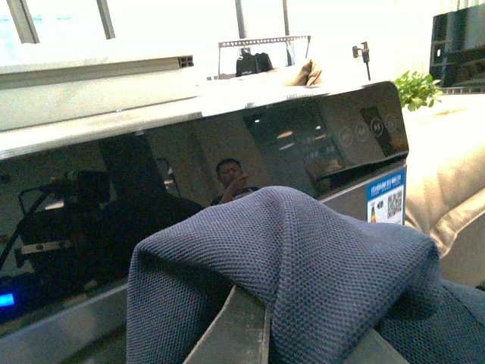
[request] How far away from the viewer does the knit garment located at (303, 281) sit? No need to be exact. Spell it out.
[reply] Six centimetres
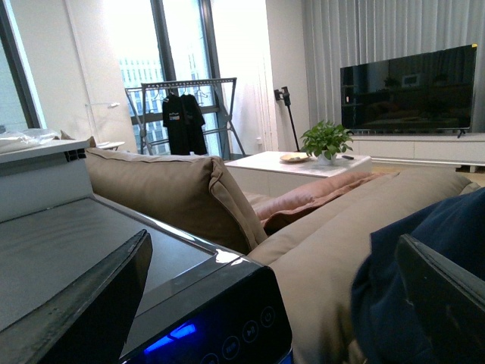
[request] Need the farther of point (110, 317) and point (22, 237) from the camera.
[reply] Point (22, 237)
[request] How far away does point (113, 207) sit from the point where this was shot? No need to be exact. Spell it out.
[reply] Fifty-five centimetres
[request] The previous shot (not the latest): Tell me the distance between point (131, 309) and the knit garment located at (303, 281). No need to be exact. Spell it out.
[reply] Six centimetres
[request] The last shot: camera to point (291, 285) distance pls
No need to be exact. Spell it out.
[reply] Forty-four centimetres
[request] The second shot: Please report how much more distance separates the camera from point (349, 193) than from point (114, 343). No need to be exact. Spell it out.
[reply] Eighty-five centimetres
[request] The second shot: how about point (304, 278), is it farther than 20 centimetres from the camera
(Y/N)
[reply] Y
